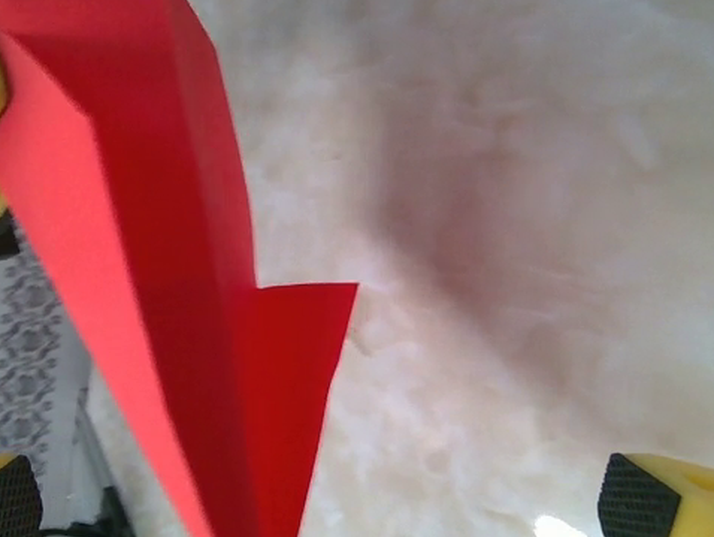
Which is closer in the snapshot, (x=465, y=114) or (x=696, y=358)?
(x=696, y=358)

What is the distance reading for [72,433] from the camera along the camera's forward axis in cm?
77.0

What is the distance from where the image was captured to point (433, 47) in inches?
9.15

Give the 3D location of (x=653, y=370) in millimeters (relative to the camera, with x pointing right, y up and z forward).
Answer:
(76, -26, 155)

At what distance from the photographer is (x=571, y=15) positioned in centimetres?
18.2

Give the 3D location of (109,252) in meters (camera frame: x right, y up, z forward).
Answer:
(-0.056, 0.004, 0.130)

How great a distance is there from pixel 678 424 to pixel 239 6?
370 millimetres

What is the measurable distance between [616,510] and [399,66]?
0.200m

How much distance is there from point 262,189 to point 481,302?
187 mm

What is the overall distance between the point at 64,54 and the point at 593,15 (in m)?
0.147

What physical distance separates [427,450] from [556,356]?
0.067m

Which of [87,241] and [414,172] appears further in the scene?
[414,172]

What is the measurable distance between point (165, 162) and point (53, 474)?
2.604ft

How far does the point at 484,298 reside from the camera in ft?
0.667

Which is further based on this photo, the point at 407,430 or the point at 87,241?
the point at 407,430

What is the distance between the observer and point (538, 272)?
0.611 ft

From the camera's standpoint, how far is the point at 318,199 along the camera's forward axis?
296 millimetres

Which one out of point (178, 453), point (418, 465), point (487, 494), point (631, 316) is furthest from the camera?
point (418, 465)

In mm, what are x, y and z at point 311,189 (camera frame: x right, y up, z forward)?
(-24, 41, 304)

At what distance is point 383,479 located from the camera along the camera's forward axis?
24.1 centimetres

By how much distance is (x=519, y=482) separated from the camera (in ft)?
0.613

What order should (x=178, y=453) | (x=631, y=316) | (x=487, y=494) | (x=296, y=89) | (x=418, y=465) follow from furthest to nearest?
(x=296, y=89) → (x=418, y=465) → (x=487, y=494) → (x=631, y=316) → (x=178, y=453)

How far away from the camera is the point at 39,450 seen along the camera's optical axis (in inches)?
29.59
